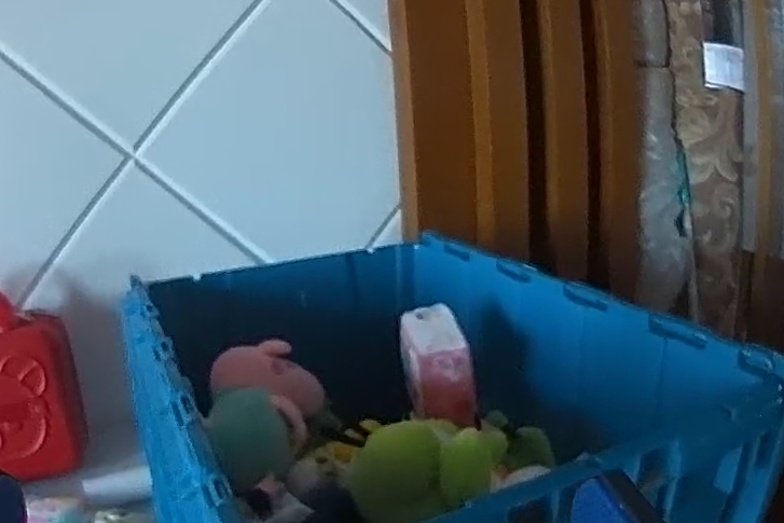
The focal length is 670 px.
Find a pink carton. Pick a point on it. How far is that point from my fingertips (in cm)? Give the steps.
Where the fingertips would meet: pixel (305, 460), depth ≈ 12.9 cm
Pink carton: pixel (438, 368), depth ≈ 58.4 cm
Ahead = object depth − fingertip depth = 58.4 − 12.9 = 45.5 cm
Right of the fingertips ≈ 12.2 cm
Down from the fingertips ≈ 4.5 cm
Distance = √(ahead² + right² + down²) = √(45.5² + 12.2² + 4.5²) = 47.3 cm
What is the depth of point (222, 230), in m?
1.070
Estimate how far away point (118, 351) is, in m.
1.049
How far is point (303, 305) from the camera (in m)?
0.844
